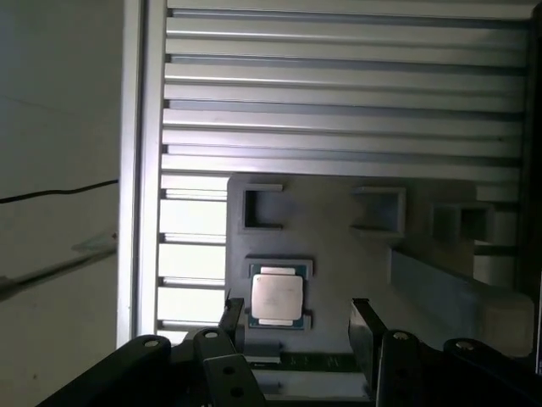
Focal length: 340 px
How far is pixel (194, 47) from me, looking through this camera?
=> 29.3 cm
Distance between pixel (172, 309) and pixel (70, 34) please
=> 120.7 cm
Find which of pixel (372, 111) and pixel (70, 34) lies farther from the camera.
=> pixel (70, 34)
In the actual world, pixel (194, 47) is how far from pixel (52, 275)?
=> 42.4 cm
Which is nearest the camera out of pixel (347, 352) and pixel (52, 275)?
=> pixel (347, 352)
